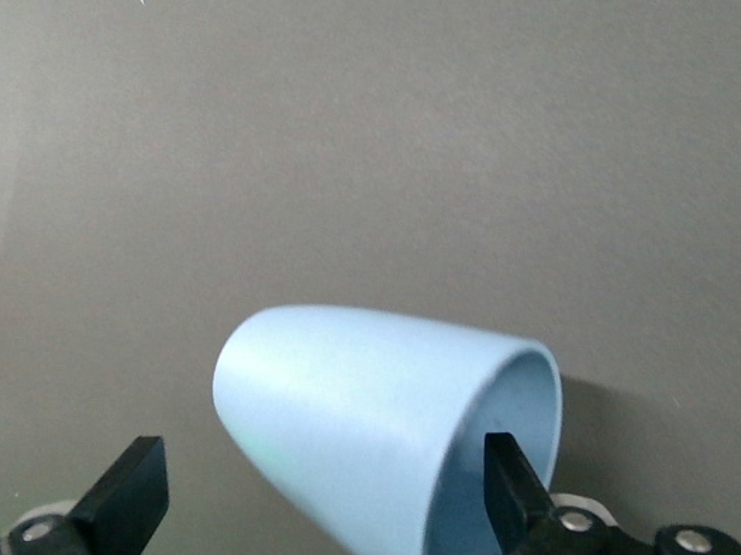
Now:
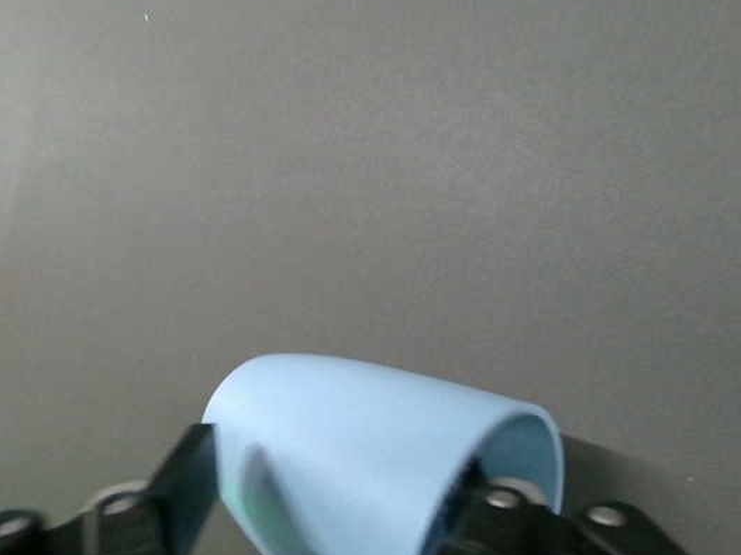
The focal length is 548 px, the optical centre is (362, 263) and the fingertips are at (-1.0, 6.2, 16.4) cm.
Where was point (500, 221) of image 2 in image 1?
[494, 176]
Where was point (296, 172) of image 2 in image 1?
[295, 141]
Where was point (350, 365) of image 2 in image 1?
[355, 313]
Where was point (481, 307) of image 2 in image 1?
[477, 258]
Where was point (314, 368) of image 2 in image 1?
[322, 315]
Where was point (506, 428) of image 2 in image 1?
[509, 367]
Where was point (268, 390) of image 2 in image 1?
[278, 337]
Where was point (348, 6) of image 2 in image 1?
out of view
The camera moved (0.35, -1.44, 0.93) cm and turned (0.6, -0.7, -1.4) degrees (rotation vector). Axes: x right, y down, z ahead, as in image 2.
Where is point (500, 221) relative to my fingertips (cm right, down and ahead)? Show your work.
In image 1: (494, 176)
Lens distortion: small
Corrected for the turn = (494, 176) rotated by (-0.6, 0.7, 1.4) degrees = (503, 185)
Disparity in y = 185 - 221 = -36 px
Pixels from centre = 185 - 263 = -78 px
Depth = (focal length * move down - pixels from centre * move ahead) / disparity = (548 * (-1.44) - (-78) * 0.93) / (-36) = (-789.12 - (-72.54)) / (-36) = -716.58 / (-36) = 19.9 cm
Right of the camera = (x - centre x) * depth / focal length = (500 - 362) * 19.9 / 548 = 5.0 cm
Down from the camera = (y - centre y) * depth / focal length = (221 - 263) * 19.9 / 548 = -1.5 cm
From the fingertips = (right, down, depth) - fingertips = (5.0, -1.5, 19.9) - (-1.0, 6.2, 16.4) = (6.0, -7.7, 3.5) cm
Would closing now pinch that exact spot? no
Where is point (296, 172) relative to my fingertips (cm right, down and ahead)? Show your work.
In image 1: (295, 141)
Lens distortion: small
Corrected for the turn = (295, 141) rotated by (-0.6, 0.7, 1.4) degrees = (305, 146)
Disparity in y = 146 - 172 = -26 px
Pixels from centre = 146 - 263 = -117 px
Depth = (focal length * move down - pixels from centre * move ahead) / disparity = (548 * (-1.44) - (-117) * 0.93) / (-26) = (-789.12 - (-108.81)) / (-26) = -680.31 / (-26) = 26.2 cm
Right of the camera = (x - centre x) * depth / focal length = (296 - 362) * 26.2 / 548 = -3.2 cm
Down from the camera = (y - centre y) * depth / focal length = (172 - 263) * 26.2 / 548 = -4.4 cm
From the fingertips = (right, down, depth) - fingertips = (-3.2, -4.4, 26.2) - (-1.0, 6.2, 16.4) = (-2.2, -10.6, 9.8) cm
Would closing now pinch that exact spot? no
